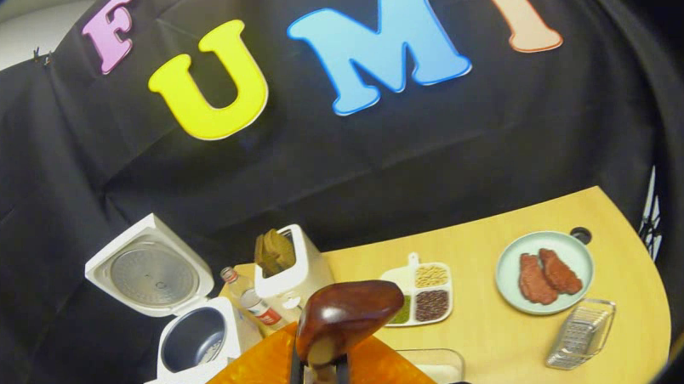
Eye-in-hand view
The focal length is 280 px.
Is the spot at pixel (543,257) further away from the camera than the spot at pixel (412,177)? (yes/no)
=> No
I want to know how far the spot at pixel (118,252) is from the camera. In cm, please.
=> 37.9 centimeters
Let me know how far beyond the spot at pixel (317,341) the spot at pixel (510,71) sits along the viewing direction. In cm, please.
=> 42.3 centimeters
Can you see whether the spot at pixel (88,252) or the spot at pixel (116,92) is farther from the camera?
=> The spot at pixel (88,252)
Estimate the distance that separates the spot at pixel (118,252) and the spot at pixel (412,177). In cm, please.
=> 67.9 centimeters
What distance separates the spot at pixel (116,92) from the spot at pixel (510,71) in cm?
=> 109.8 centimeters
